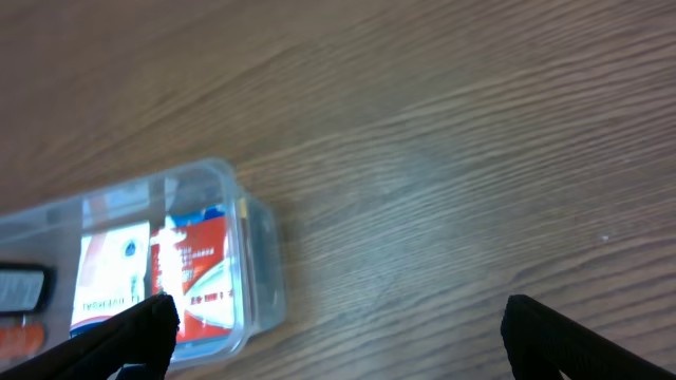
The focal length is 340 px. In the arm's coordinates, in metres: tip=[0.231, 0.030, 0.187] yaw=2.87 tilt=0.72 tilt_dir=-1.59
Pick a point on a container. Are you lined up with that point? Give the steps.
Container: at (170, 232)
Where the gripper would land, going straight down: (388, 292)
Offset right in the picture ≈ -0.178 m
Offset up in the picture ≈ 0.047 m
Picture right, in the arm's axes = (cos(yaw), sin(yaw)) = (cos(2.87), sin(2.87)) = (-0.963, 0.268)
Picture up, in the arm's axes = (-sin(yaw), cos(yaw)) = (-0.268, -0.963)
Move = offset right × picture right + offset up × picture up = -0.178 × (-0.963, 0.268) + 0.047 × (-0.268, -0.963) = (0.159, -0.093) m
Goal = tip + move = (0.231, 0.030) + (0.159, -0.093) = (0.390, -0.063) m
Length of the move = √(0.159² + (-0.093)²) = 0.184 m
Lined up (within 0.02 m)? 0.184 ≥ 0.02, so no
